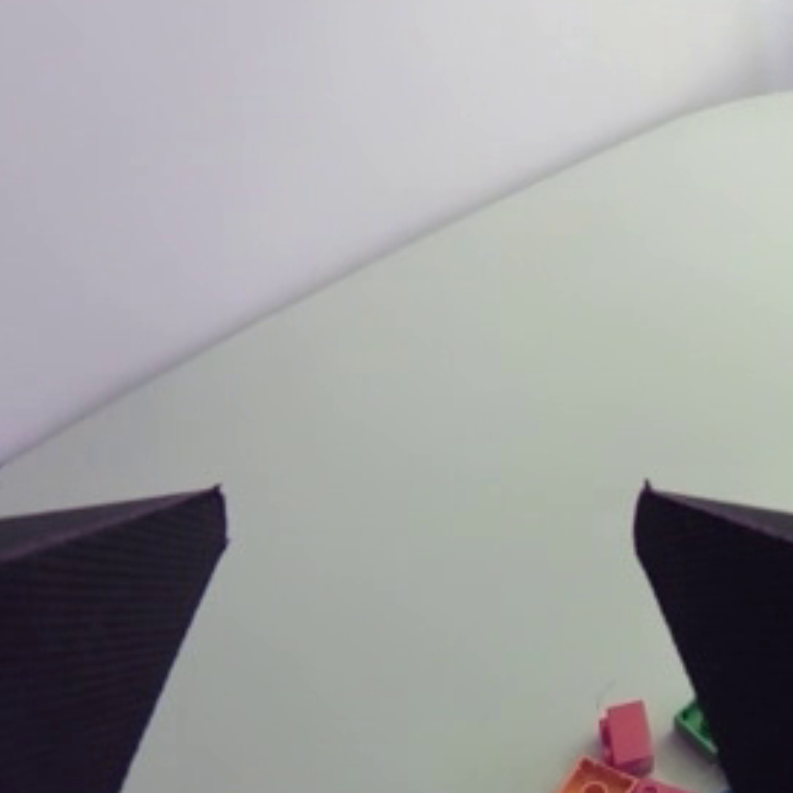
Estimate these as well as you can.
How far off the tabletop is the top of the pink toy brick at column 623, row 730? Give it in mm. 33 mm
